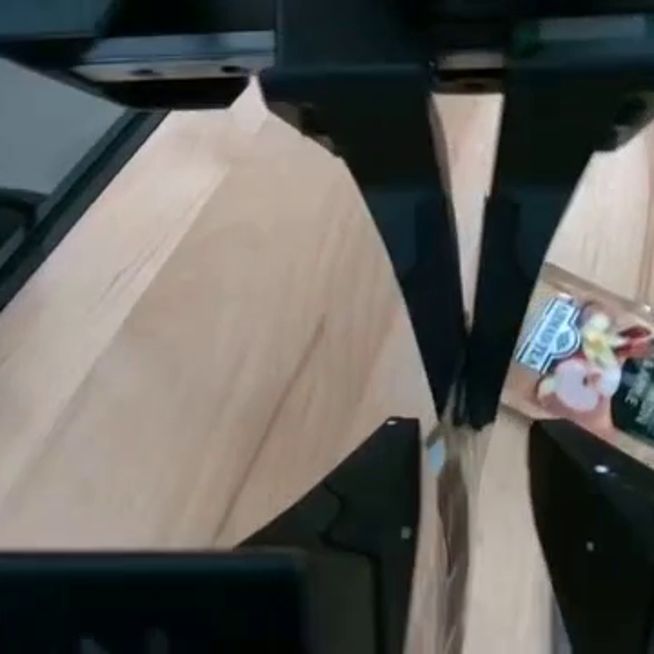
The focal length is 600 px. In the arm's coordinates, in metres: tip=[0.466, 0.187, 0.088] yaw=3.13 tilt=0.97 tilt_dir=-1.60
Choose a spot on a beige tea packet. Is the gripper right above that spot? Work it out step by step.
Beige tea packet: pixel (614, 364)
Where the gripper would land: (442, 554)
Offset right in the picture ≈ 0.063 m
Offset up in the picture ≈ 0.066 m
Picture right, in the arm's axes = (cos(yaw), sin(yaw)) = (cos(3.13), sin(3.13)) = (-1.000, 0.012)
Picture up, in the arm's axes = (-sin(yaw), cos(yaw)) = (-0.012, -1.000)
Move = offset right · picture right + offset up · picture up = 0.063 · (-1.000, 0.012) + 0.066 · (-0.012, -1.000) = (-0.064, -0.065) m
New position = tip + move = (0.466, 0.187) + (-0.064, -0.065) = (0.402, 0.122) m
Distance to move = √((-0.064)² + (-0.065)²) = 0.091 m
Lined up (within 0.02 m)? 0.091 ≥ 0.02, so no
